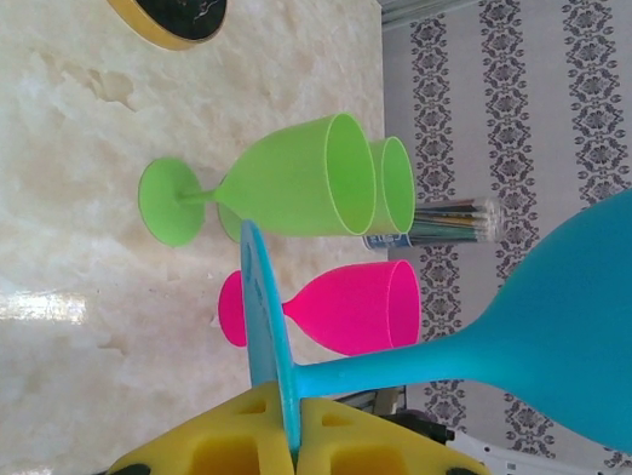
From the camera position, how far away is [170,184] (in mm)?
395

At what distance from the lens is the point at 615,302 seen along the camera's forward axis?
0.11m

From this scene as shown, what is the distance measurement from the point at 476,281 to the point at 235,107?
1.789 ft

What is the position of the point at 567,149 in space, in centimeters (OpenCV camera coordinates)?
(41.5, -14.5, 80.2)

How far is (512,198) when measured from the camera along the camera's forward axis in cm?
83.2

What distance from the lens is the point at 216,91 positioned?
46.2cm

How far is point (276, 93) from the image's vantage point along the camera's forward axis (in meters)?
0.56

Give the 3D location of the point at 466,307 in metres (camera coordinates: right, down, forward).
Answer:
(0.262, 0.121, 0.839)

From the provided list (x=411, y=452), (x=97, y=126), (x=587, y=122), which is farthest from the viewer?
(x=587, y=122)

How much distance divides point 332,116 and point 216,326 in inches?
8.97

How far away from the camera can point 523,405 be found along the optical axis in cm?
77.2

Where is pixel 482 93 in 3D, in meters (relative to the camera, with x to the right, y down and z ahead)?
(0.305, -0.263, 0.886)

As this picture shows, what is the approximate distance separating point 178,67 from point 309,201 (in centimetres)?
21.2

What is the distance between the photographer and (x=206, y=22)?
425 mm

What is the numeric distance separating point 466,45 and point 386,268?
69.8 centimetres

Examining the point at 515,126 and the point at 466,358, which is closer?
the point at 466,358

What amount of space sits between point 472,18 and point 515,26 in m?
0.08

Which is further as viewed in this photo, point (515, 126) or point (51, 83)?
point (515, 126)

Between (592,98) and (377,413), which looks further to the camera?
(592,98)

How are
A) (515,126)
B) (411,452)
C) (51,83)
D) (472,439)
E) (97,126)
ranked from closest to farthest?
(411,452), (51,83), (97,126), (472,439), (515,126)

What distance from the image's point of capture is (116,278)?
0.34m

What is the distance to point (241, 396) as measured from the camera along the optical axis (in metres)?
0.09

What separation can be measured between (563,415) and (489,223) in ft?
1.96
